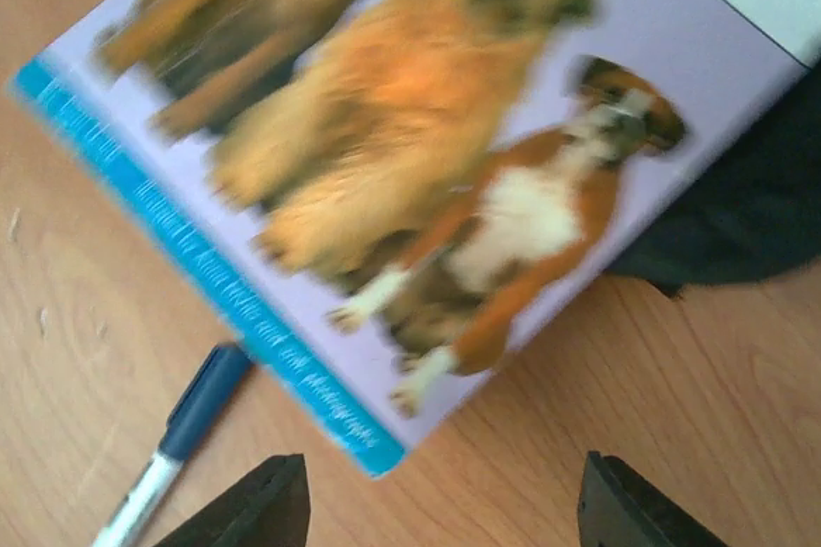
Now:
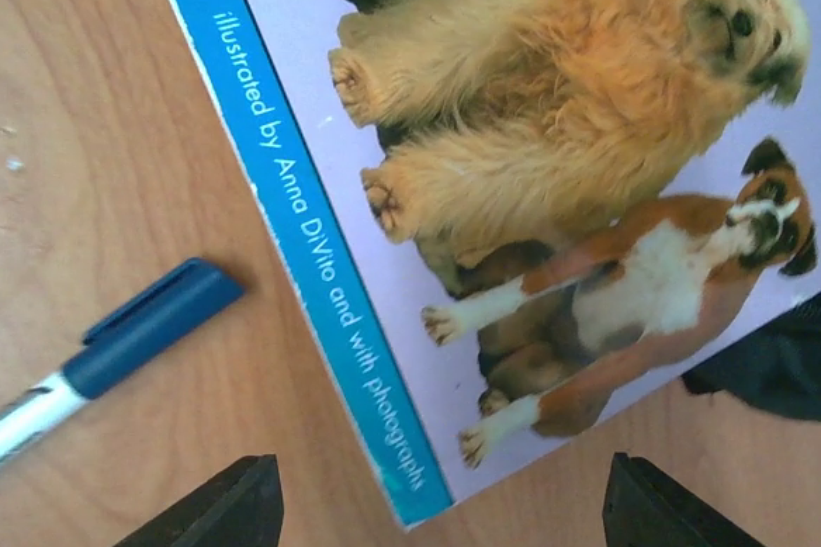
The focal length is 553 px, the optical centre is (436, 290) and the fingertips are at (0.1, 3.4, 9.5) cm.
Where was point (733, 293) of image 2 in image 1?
[607, 196]
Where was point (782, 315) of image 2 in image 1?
[683, 193]
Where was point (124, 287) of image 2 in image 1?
[181, 380]
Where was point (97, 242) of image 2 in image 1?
[157, 357]
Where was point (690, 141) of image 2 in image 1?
[500, 97]
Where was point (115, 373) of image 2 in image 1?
[191, 438]
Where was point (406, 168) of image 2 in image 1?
[281, 222]
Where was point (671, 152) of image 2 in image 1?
[486, 114]
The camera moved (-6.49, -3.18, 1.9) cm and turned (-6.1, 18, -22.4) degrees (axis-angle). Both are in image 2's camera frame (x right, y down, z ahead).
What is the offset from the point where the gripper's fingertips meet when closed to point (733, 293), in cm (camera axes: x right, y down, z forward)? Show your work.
In image 1: (607, 196)
Lens distortion: small
With the camera's turn undone = (607, 196) rotated by (6.1, -18, 22.4) degrees = (467, 179)
Shift in x = 467 − 733 = -266 px
Pixels from centre = 467 − 436 = 31 px
Depth = (focal length × move right − pixels from centre × move ahead) ÷ shift = (553 × (-6.49) − 31 × 1.9) ÷ (-266) = (-3588.97 − 58.9) ÷ (-266) = -3647.87 ÷ (-266) = 13.7 cm
Right of the camera = (x − centre x) × depth ÷ focal length = (733 − 436) × 13.7 ÷ 553 = 7.4 cm
Down from the camera = (y − centre y) × depth ÷ focal length = (293 − 290) × 13.7 ÷ 553 = 0.1 cm
Offset = (right, down, depth) − fingertips = (7.4, 0.1, 13.7) − (0.1, 3.4, 9.5) = (7.3, -3.3, 4.2) cm
Between the fingers? no
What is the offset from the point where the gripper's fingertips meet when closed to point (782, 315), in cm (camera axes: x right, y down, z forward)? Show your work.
In image 1: (683, 193)
Lens distortion: small
With the camera's turn undone = (683, 193) rotated by (6.1, -18, 22.4) degrees = (528, 206)
Shift in x = 528 − 782 = -254 px
Pixels from centre = 528 − 436 = 92 px
Depth = (focal length × move right − pixels from centre × move ahead) ÷ shift = (553 × (-6.49) − 92 × 1.9) ÷ (-254) = (-3588.97 − 174.8) ÷ (-254) = -3763.77 ÷ (-254) = 14.8 cm
Right of the camera = (x − centre x) × depth ÷ focal length = (782 − 436) × 14.8 ÷ 553 = 9.3 cm
Down from the camera = (y − centre y) × depth ÷ focal length = (315 − 290) × 14.8 ÷ 553 = 0.7 cm
Offset = (right, down, depth) − fingertips = (9.3, 0.7, 14.8) − (0.1, 3.4, 9.5) = (9.2, -2.7, 5.3) cm
Between the fingers? no
